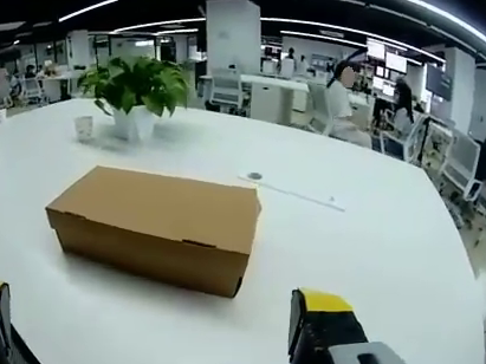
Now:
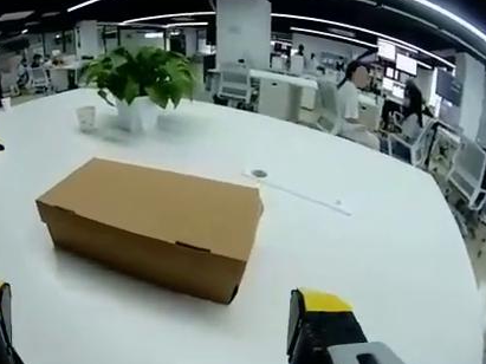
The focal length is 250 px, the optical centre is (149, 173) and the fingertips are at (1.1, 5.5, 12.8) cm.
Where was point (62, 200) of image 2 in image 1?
[70, 206]
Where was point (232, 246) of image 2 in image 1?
[234, 241]
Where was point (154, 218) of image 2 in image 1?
[160, 219]
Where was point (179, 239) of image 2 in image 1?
[185, 237]
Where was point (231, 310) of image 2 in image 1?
[235, 303]
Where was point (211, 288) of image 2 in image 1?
[216, 283]
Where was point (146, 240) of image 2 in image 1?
[153, 240]
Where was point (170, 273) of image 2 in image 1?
[176, 270]
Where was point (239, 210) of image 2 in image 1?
[238, 210]
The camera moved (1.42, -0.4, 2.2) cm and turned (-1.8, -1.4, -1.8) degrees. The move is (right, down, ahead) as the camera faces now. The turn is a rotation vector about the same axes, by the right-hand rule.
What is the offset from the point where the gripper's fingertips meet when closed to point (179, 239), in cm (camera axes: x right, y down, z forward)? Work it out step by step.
Same point in image 1: (185, 237)
Lens distortion: small
With the camera's turn undone = (185, 237) rotated by (1.8, 1.4, 1.8) degrees = (189, 230)
Parallax in x = 189 − 179 = 10 px
Pixels from centre = 189 − 149 = 40 px
Depth = (focal length × move right − pixels from centre × move ahead) ÷ parallax = (250 × 1.42 − 40 × 2.2) ÷ 10 = (355 − 88) ÷ 10 = 267 ÷ 10 = 26.7 cm
Right of the camera ≈ 3.2 cm
Down from the camera ≈ 7.3 cm
Offset = (right, down, depth) − fingertips = (3.2, 7.3, 26.7) − (1.1, 5.5, 12.8) = (2.1, 1.8, 13.9) cm
Between the fingers? no
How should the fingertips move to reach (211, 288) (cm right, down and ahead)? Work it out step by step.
Same point in image 1: (216, 283)
Lens distortion: too large to triangulate
Estimated depth ≈ 27.4 cm
Right of the camera ≈ 7.4 cm
Down from the camera ≈ 14.1 cm
Offset = (right, down, depth) − fingertips = (7.4, 14.1, 27.4) − (1.1, 5.5, 12.8) = (6.3, 8.6, 14.6) cm
Between the fingers? no
